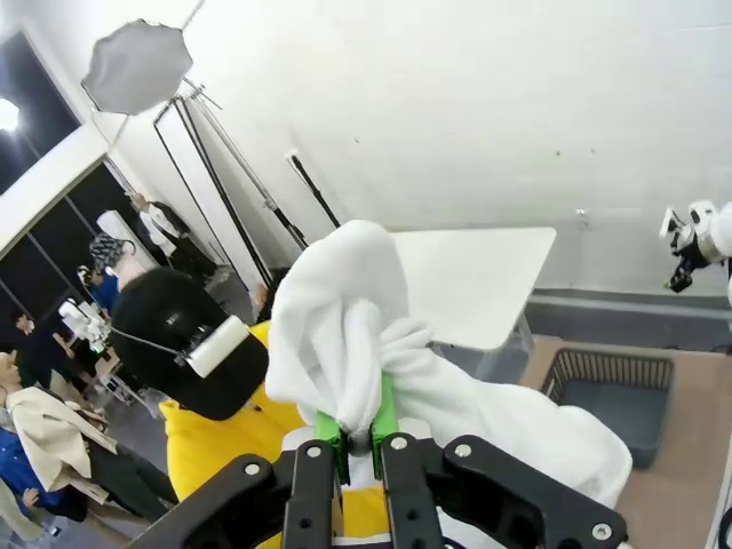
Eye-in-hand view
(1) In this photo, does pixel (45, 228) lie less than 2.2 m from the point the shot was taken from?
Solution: No
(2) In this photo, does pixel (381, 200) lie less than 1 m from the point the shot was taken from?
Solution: No
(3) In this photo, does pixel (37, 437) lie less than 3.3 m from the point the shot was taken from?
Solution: Yes
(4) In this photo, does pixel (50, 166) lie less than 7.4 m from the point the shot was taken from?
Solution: Yes
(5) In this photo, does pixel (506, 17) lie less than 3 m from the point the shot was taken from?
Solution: Yes
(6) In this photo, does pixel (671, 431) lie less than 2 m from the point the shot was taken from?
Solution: Yes
